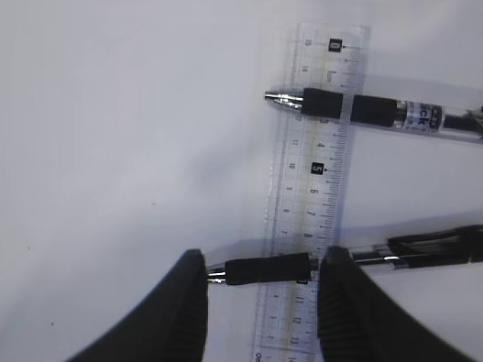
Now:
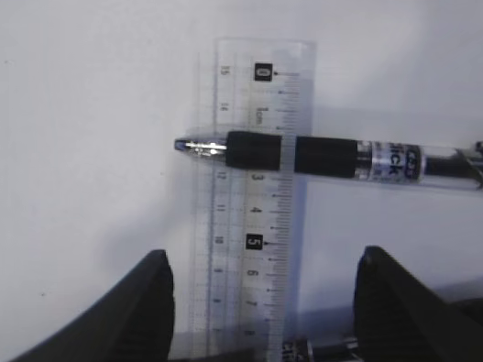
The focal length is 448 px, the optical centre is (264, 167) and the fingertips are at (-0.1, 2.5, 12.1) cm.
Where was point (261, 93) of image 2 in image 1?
[332, 60]
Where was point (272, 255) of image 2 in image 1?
[329, 179]
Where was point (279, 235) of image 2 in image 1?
[336, 164]
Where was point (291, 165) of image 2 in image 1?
[349, 114]
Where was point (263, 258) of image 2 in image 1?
[322, 181]
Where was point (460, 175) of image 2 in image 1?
[469, 128]
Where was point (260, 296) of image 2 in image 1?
[318, 209]
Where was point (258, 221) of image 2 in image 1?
[321, 154]
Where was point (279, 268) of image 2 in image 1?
[334, 189]
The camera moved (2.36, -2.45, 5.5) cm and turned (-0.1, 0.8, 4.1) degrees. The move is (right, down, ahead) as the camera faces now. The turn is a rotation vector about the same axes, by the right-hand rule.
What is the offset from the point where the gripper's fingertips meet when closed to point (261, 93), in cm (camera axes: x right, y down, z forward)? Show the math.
Match in image 1: (332, 60)
Lens distortion: small
Without the rotation = (332, 60) rotated by (0.1, -0.8, -4.1) degrees = (318, 55)
Disparity in x = 318 - 261 = 57 px
Pixels from centre = 318 - 264 = 54 px
Depth = (focal length * move right - pixels from centre * move ahead) / disparity = (448 * 2.36 - 54 * 5.5) / 57 = (1057.28 - 297) / 57 = 760.28 / 57 = 13.3 cm
Right of the camera = (x - centre x) * depth / focal length = (261 - 264) * 13.3 / 448 = -0.1 cm
Down from the camera = (y - centre y) * depth / focal length = (93 - 167) * 13.3 / 448 = -2.2 cm
From the fingertips = (right, down, depth) - fingertips = (-0.1, -2.2, 13.3) - (-0.1, 2.5, 12.1) = (0.0, -4.7, 1.2) cm
Between the fingers? no
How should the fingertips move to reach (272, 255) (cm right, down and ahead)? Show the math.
Match in image 1: (329, 179)
Lens distortion: small
Without the rotation = (329, 179) rotated by (0.1, -0.8, -4.1) degrees = (323, 174)
Disparity in y = 174 - 255 = -81 px
Pixels from centre = 174 - 167 = 7 px
Depth = (focal length * move down - pixels from centre * move ahead) / disparity = (448 * (-2.45) - 7 * 5.5) / (-81) = (-1097.6 - 38.5) / (-81) = -1136.1 / (-81) = 14.0 cm
Right of the camera = (x - centre x) * depth / focal length = (272 - 264) * 14.0 / 448 = 0.2 cm
Down from the camera = (y - centre y) * depth / focal length = (255 - 167) * 14.0 / 448 = 2.8 cm
From the fingertips = (right, down, depth) - fingertips = (0.2, 2.8, 14.0) - (-0.1, 2.5, 12.1) = (0.3, 0.3, 1.9) cm
Between the fingers? no
